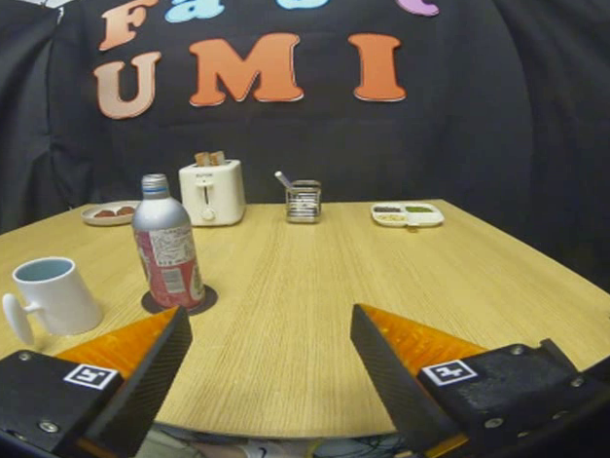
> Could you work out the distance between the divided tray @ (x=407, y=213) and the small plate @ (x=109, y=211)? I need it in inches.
~30.4 in
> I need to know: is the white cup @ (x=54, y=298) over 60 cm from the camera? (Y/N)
N.
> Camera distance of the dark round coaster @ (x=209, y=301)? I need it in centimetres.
It's roughly 38.3 cm from the lens.
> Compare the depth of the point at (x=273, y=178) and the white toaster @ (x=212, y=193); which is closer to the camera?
The white toaster @ (x=212, y=193) is nearer the lens.
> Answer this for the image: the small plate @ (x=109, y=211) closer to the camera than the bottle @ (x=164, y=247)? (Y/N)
N.
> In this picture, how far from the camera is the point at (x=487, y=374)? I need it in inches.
Roughly 3.0 in from the viewpoint.
